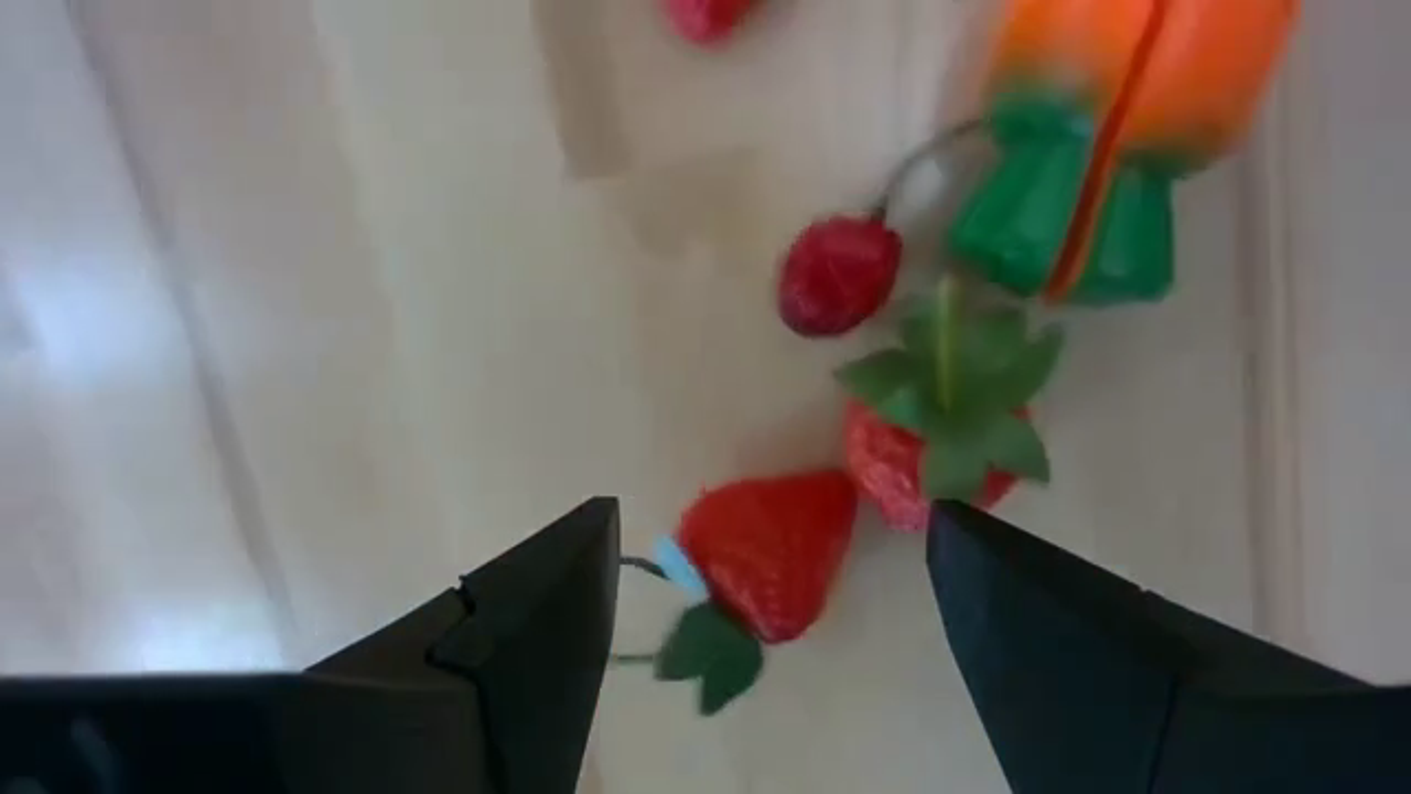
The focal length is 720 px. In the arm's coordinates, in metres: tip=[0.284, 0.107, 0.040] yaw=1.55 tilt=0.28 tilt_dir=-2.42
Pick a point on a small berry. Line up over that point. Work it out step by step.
Small berry: at (838, 274)
Where the gripper would land: (795, 476)
Gap right in the image ≈ 0.008 m
Gap up in the image ≈ 0.039 m
Image right, in the arm's axes = (cos(yaw), sin(yaw)) = (cos(1.55), sin(1.55)) = (0.021, 1.000)
Image up, in the arm's axes = (-sin(yaw), cos(yaw)) = (-1.000, 0.021)
Move = gap right · image right + gap up · image up = 0.008 · (0.021, 1.000) + 0.039 · (-1.000, 0.021) = (-0.039, 0.009) m
Target = tip + move = (0.284, 0.107) + (-0.039, 0.009) = (0.245, 0.116) m
Distance to move = √((-0.039)² + 0.009²) = 0.040 m
Lined up before the move (within 0.02 m)? 0.040 ≥ 0.02, so no
